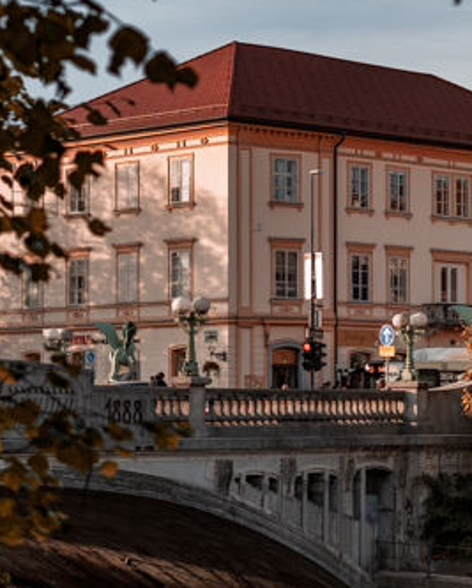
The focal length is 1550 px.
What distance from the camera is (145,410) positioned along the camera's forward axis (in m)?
26.2

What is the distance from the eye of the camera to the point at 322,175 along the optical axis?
54664 mm

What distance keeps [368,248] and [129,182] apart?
9.01m

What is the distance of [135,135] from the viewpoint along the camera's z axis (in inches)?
2196

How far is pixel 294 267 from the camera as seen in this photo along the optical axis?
5400cm

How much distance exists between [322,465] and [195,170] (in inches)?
957

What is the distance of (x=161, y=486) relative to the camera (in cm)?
2717

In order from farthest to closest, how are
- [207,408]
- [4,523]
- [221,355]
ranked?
[221,355] > [207,408] > [4,523]

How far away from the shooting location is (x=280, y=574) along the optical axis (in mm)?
31701

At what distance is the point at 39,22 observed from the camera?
6.51 meters

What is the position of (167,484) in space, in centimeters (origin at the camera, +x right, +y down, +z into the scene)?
(-121, 336, 2726)

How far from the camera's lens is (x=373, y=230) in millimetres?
56416

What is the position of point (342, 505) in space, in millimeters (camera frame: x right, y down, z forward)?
(2145, 4290, 31329)

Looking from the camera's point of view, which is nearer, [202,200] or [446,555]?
[446,555]

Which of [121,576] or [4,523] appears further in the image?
[121,576]

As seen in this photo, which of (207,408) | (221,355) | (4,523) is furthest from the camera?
(221,355)

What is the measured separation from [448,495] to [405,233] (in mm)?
25745

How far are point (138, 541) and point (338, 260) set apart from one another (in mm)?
25618

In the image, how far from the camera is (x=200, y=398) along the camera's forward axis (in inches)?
1112

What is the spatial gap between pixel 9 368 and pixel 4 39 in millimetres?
2123

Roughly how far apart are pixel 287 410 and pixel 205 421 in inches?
104

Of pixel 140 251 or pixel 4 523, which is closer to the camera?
pixel 4 523

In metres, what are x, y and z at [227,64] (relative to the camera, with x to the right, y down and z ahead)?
(-0.32, -8.25, 55.63)
